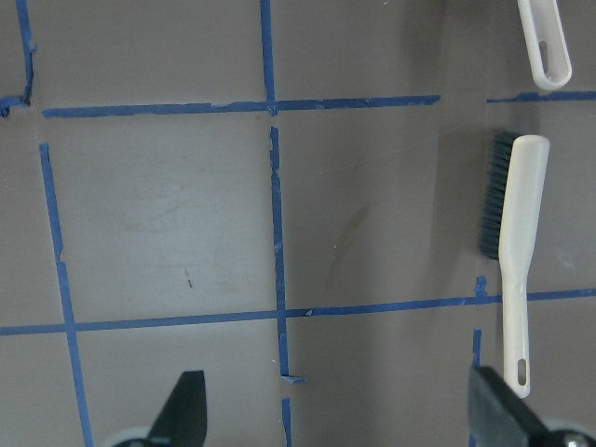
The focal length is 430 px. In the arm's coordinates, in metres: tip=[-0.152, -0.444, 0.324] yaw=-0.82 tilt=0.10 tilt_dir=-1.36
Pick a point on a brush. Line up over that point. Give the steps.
Brush: pixel (520, 157)
Spot straight below the gripper: (289, 228)
Offset right in the picture ≈ 0.233 m
Offset up in the picture ≈ 0.075 m
Picture right, in the arm's axes = (cos(yaw), sin(yaw)) = (cos(-0.82), sin(-0.82)) = (0.682, -0.731)
Picture up, in the arm's axes = (-sin(yaw), cos(yaw)) = (0.731, 0.682)
Move = offset right × picture right + offset up × picture up = 0.233 × (0.682, -0.731) + 0.075 × (0.731, 0.682) = (0.214, -0.119) m
Target = tip + move = (-0.152, -0.444) + (0.214, -0.119) = (0.062, -0.563) m
Length of the move = √(0.214² + (-0.119)²) = 0.245 m
Lined up to begin with (within 0.02 m)? 0.245 ≥ 0.02, so no
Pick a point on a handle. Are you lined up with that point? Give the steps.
Handle: pixel (541, 19)
Spot straight below the gripper: (289, 228)
Offset right in the picture ≈ 0.228 m
Offset up in the picture ≈ 0.200 m
Picture right, in the arm's axes = (cos(yaw), sin(yaw)) = (cos(-0.82), sin(-0.82)) = (0.682, -0.731)
Picture up, in the arm's axes = (-sin(yaw), cos(yaw)) = (0.731, 0.682)
Move = offset right × picture right + offset up × picture up = 0.228 × (0.682, -0.731) + 0.200 × (0.731, 0.682) = (0.302, -0.030) m
Target = tip + move = (-0.152, -0.444) + (0.302, -0.030) = (0.150, -0.474) m
Length of the move = √(0.302² + (-0.030)²) = 0.303 m
Lined up (within 0.02 m)? 0.303 ≥ 0.02, so no
